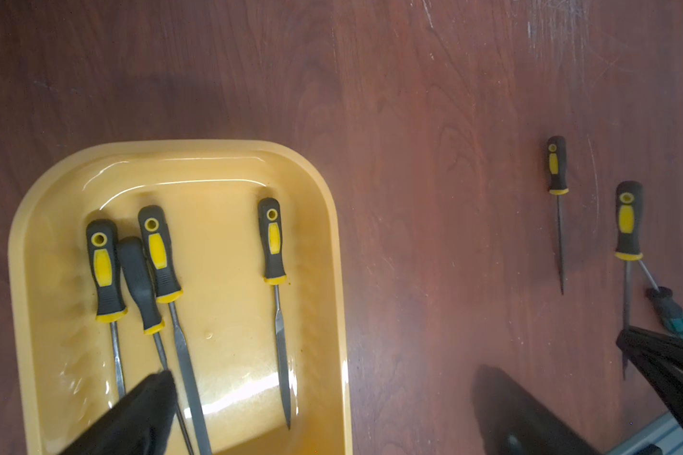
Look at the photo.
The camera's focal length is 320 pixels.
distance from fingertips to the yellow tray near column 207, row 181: 18.2cm
